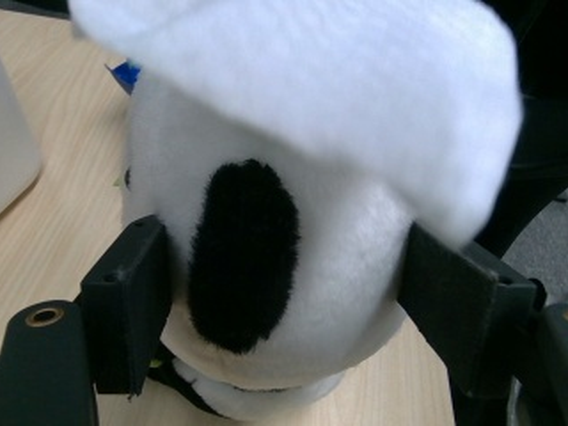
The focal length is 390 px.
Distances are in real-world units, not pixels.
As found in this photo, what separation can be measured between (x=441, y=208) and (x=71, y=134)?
0.35m

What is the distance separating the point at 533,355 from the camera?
0.07 m

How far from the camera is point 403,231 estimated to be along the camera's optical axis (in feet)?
0.30

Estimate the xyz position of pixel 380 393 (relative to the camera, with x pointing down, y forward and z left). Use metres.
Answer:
(0.116, 0.252, -0.062)

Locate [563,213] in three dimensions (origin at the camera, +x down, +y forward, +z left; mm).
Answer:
(3, 1325, -906)

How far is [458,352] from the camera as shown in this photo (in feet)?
0.25

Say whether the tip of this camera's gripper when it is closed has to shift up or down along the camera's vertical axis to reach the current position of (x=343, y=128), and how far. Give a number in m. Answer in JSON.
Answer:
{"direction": "up", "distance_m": 0.024}

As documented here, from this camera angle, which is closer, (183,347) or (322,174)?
(322,174)

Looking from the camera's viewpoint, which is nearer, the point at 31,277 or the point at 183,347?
the point at 183,347

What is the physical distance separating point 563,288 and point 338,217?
132.2 centimetres

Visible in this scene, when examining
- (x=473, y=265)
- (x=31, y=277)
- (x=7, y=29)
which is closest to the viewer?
(x=473, y=265)

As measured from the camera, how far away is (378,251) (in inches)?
3.55

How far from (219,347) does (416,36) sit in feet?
0.30

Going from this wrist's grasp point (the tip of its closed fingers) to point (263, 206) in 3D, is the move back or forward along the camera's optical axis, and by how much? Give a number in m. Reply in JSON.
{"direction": "back", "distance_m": 0.028}

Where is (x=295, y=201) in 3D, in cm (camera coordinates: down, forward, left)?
(-0.3, 8.5, -0.2)

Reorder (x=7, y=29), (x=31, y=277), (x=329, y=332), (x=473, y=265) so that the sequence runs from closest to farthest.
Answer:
(x=473, y=265) → (x=329, y=332) → (x=31, y=277) → (x=7, y=29)

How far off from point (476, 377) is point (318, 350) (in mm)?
35

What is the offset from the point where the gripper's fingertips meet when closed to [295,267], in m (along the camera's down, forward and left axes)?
(0.005, -0.025, -0.002)

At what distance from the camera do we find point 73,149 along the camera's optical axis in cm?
33.4

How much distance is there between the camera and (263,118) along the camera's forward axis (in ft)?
0.25

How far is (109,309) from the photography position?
2.63 inches

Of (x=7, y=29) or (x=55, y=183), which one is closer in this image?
(x=55, y=183)

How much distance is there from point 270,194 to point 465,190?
0.04 meters

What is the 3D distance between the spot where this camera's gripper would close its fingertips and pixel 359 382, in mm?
180

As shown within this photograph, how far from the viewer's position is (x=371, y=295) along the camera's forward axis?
9.4cm

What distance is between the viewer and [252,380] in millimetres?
101
